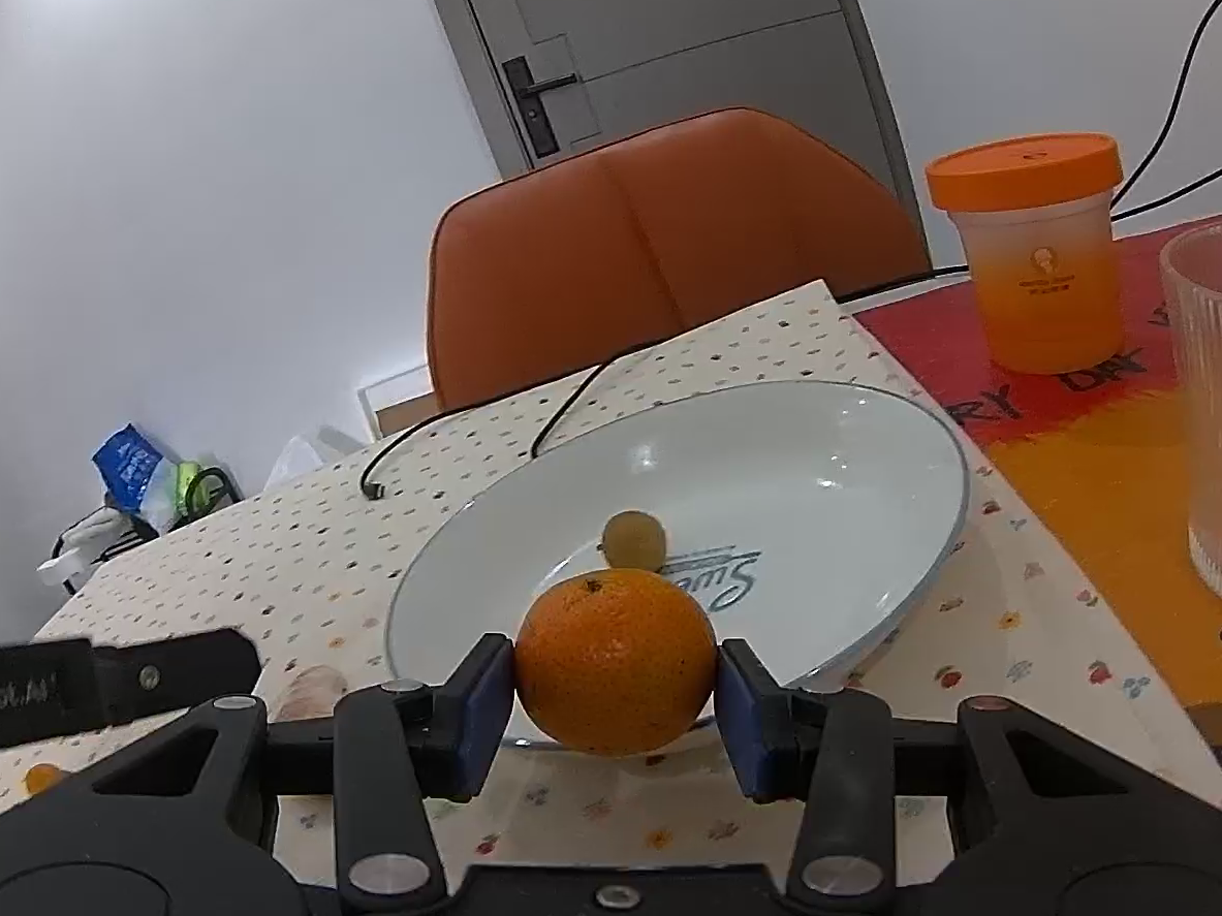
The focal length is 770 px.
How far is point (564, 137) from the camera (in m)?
1.620
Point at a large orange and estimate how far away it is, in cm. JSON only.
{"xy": [616, 651], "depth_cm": 12.3}
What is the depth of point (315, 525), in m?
0.500
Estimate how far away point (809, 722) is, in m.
0.097
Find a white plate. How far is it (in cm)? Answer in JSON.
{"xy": [811, 506], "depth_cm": 29.8}
